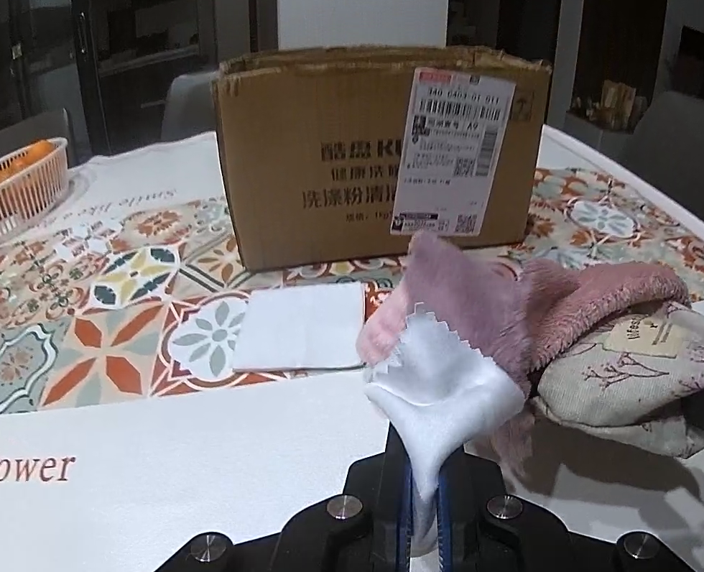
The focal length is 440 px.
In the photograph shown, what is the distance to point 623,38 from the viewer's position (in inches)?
79.18

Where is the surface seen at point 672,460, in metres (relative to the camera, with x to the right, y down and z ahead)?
(0.166, 0.092, 0.174)

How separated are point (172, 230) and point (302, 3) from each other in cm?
121.3

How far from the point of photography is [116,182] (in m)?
0.56

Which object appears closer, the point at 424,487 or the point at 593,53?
the point at 424,487

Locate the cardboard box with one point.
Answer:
(378, 159)

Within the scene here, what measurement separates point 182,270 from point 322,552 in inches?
12.69

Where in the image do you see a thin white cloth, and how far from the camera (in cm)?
(443, 389), 10.4 cm

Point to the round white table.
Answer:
(70, 540)

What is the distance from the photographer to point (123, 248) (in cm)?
39.2

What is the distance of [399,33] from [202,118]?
0.95m

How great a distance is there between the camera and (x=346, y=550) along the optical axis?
7.1cm

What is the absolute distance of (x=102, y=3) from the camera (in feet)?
8.88

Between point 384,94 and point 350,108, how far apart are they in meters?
0.02

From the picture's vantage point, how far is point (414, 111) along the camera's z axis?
0.905ft

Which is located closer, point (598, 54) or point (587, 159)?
point (587, 159)

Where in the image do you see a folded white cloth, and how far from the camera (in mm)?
(303, 335), 271 mm

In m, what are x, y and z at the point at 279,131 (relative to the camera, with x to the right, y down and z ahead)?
(-0.050, -0.100, 0.274)

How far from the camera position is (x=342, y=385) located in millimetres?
241

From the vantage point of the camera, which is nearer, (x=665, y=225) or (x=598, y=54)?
(x=665, y=225)

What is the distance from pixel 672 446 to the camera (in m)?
0.12
